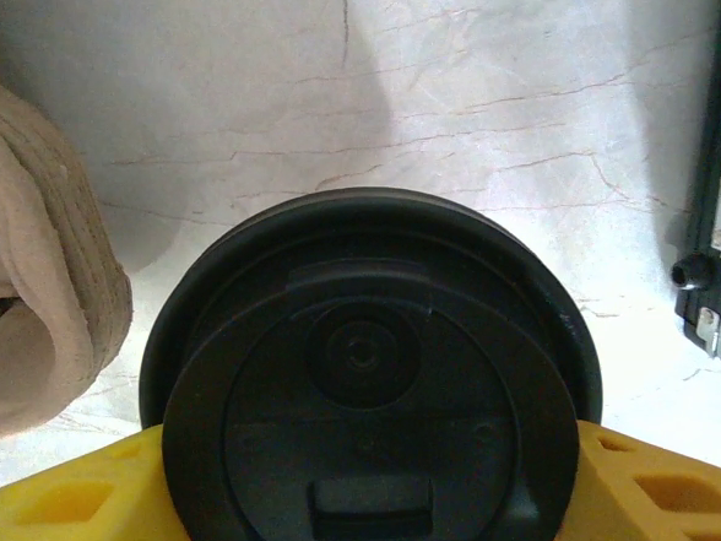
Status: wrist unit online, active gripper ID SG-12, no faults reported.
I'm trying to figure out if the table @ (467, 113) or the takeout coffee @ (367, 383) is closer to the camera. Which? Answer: the takeout coffee
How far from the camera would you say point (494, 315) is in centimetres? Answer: 7.2 centimetres
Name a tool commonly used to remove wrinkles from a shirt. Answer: a clothes iron
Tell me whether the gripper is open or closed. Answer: The gripper is open, with its fingers spread wide apart.
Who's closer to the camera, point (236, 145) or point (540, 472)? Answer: point (540, 472)
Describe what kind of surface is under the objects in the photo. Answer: The objects are on a pale, marble-patterned surface with thin reddish veins.
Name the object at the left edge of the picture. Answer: a beige folded cloth
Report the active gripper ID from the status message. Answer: The active gripper ID is SG-12.
